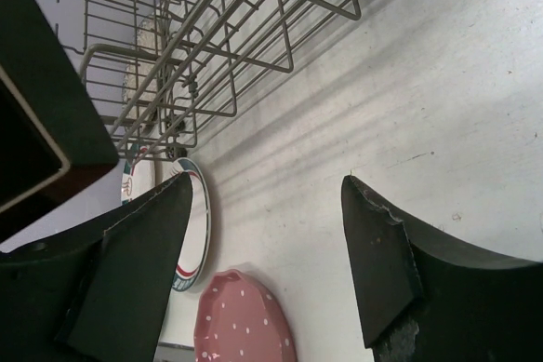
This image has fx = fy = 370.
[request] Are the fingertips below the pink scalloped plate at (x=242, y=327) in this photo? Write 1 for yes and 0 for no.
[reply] 0
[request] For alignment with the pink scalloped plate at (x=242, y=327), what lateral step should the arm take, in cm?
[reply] Left by 3.9 cm
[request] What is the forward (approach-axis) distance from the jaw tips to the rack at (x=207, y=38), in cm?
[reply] 15.7 cm
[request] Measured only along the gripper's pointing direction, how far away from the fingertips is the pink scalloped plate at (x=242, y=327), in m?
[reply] 0.019 m
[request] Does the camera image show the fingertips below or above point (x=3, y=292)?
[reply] Above
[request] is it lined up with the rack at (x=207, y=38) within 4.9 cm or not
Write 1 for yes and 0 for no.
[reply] 0
